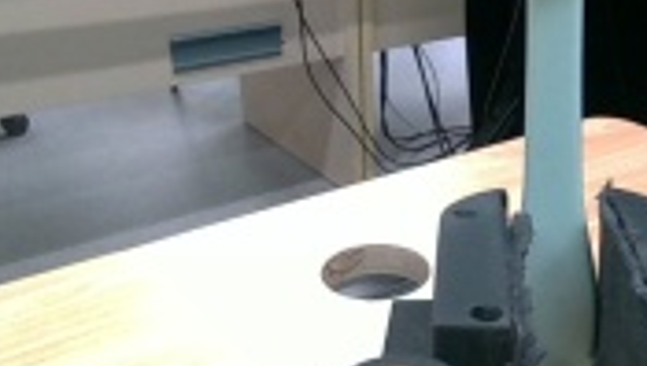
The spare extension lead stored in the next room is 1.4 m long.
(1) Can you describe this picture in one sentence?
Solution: A dark gripper holds a long, pale blue-green object upright over a light wooden table with a round hole in it, with cables and pale furniture in the background.
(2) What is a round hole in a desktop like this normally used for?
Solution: Passing cables through
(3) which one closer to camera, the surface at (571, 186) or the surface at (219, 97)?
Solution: the surface at (571, 186)
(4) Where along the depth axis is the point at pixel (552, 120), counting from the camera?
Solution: 0.3 feet
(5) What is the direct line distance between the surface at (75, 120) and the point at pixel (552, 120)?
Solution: 8.2 feet
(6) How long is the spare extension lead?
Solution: 1.4 m
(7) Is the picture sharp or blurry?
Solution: Somewhat blurry and low resolution
